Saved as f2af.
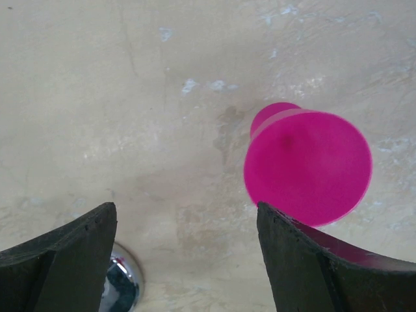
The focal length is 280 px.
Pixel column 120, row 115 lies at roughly 379 millimetres from the camera.
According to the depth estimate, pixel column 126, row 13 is 348 millimetres from the camera.
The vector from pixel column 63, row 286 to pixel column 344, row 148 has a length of 194 millimetres.
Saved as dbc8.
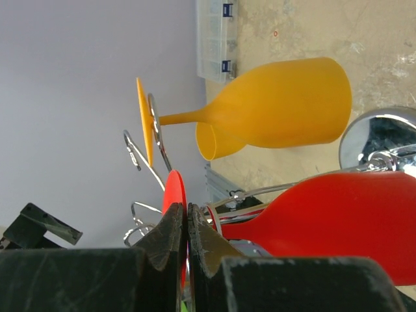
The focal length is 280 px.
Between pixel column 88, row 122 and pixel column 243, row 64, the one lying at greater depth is pixel column 88, row 122.
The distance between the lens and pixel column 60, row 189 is 774 millimetres.
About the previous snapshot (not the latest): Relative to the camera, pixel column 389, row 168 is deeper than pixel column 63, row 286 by 264 millimetres.
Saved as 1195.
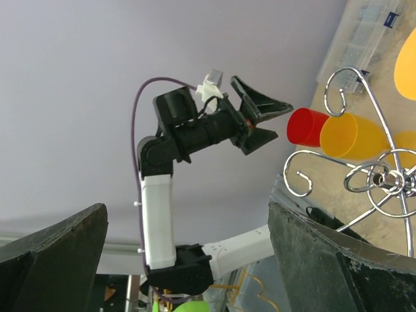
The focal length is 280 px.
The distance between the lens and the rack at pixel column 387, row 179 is 226 millimetres.
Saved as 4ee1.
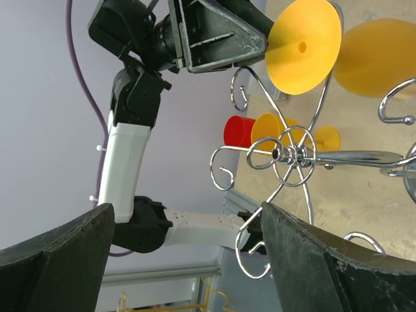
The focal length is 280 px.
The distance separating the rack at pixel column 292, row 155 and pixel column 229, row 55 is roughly 108 millimetres.
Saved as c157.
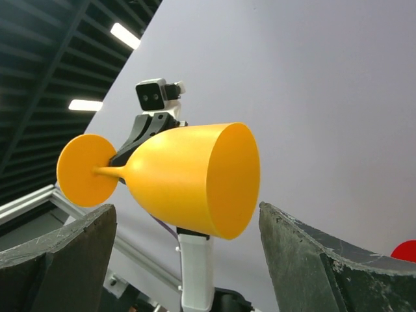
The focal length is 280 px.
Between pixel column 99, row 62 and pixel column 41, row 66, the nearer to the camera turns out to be pixel column 41, row 66.
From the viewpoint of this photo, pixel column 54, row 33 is 1967 millimetres away.
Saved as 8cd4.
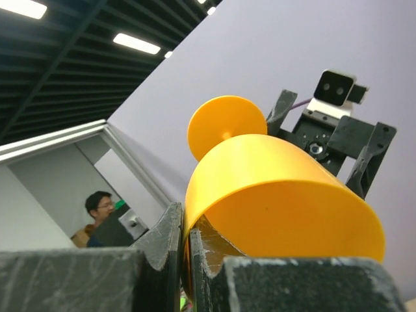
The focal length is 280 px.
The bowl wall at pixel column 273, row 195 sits 162 millimetres from the camera.
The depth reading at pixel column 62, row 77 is 2557 millimetres.
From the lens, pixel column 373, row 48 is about 667 millimetres away.
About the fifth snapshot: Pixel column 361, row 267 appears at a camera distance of 63 millimetres.
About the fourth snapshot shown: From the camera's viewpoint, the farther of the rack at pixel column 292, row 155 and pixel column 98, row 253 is the rack at pixel column 292, row 155.
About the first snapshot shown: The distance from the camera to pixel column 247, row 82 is 346 millimetres.
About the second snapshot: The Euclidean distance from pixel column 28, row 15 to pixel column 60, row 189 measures 449 millimetres.
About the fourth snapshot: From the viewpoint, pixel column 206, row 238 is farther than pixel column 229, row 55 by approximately 307 millimetres.
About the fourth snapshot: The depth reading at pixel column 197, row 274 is 958 millimetres.
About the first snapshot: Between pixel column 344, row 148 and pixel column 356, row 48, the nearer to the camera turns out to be pixel column 344, row 148.
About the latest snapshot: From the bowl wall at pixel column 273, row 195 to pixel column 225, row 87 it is 631 millimetres.
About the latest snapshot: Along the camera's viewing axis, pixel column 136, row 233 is 1232 millimetres out.
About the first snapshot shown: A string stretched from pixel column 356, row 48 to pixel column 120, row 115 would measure 296 millimetres.
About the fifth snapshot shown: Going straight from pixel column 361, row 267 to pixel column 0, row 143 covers 2668 millimetres.
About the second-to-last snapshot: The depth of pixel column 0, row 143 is 2127 millimetres.
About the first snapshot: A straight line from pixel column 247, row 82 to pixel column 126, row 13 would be 175 millimetres long.
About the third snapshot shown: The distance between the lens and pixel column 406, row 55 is 237 millimetres.
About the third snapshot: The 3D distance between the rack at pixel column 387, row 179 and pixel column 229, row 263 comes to 407 millimetres.
